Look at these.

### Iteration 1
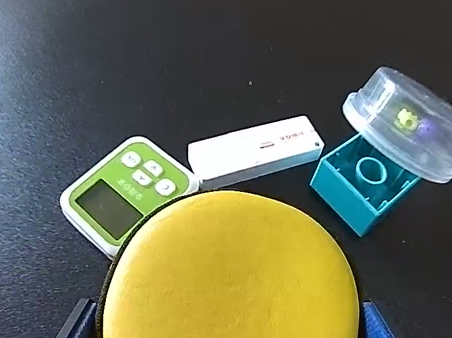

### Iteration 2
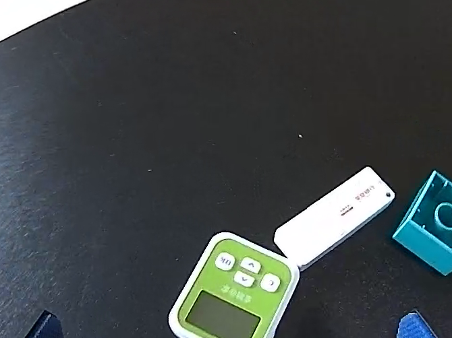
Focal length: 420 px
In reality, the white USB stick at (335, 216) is 2.0 cm wide.
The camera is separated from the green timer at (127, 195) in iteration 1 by 15.7 cm.
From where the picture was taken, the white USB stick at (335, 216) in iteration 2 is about 17.2 cm away.
